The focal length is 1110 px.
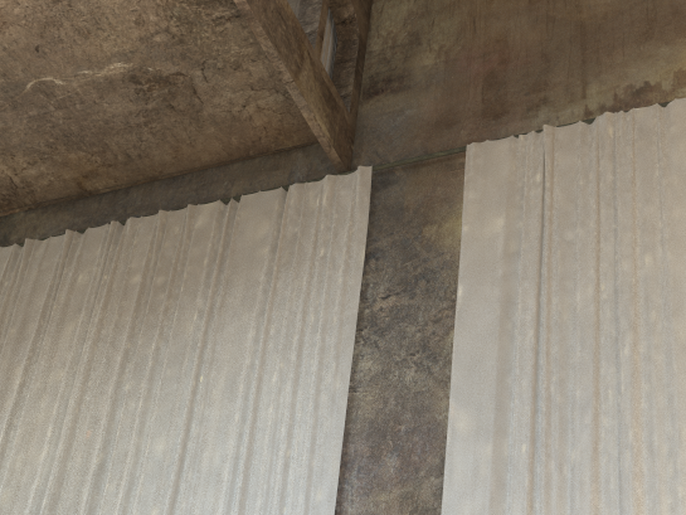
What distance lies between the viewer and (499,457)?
8.59 m

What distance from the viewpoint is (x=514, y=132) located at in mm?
10920

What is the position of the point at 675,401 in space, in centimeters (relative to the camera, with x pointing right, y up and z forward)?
(251, -108, 824)

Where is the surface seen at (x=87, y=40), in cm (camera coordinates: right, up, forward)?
(-249, 209, 1123)

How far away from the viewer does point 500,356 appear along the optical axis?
9.14 m

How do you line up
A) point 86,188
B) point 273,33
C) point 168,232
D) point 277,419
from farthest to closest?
point 86,188 > point 168,232 > point 273,33 > point 277,419

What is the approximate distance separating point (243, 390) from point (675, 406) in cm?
386

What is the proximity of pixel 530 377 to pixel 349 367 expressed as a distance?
5.66 ft

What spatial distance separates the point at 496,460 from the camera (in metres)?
8.57

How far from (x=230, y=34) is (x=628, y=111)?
3.82 metres

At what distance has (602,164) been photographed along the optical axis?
394 inches

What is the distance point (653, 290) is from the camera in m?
8.96

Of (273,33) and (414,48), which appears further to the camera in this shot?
(414,48)

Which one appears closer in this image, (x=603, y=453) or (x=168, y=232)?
(x=603, y=453)

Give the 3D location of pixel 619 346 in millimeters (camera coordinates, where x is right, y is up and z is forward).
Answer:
(2210, -711, 8768)

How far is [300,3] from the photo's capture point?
11761 millimetres

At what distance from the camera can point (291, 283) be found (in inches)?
419

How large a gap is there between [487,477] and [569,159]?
3241mm

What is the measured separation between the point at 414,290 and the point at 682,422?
296 cm

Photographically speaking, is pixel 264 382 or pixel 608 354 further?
pixel 264 382

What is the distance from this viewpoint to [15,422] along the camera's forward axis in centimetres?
1108

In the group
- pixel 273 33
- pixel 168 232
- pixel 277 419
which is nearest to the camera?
pixel 277 419

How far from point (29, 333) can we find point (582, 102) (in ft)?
20.1
